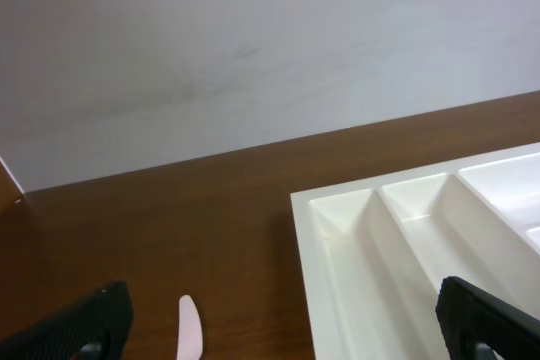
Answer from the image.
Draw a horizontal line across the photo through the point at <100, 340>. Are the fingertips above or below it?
Above.
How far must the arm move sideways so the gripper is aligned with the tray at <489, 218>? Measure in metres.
0.178 meters right.
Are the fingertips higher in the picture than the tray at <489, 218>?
No.
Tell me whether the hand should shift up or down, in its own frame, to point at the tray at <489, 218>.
Down.
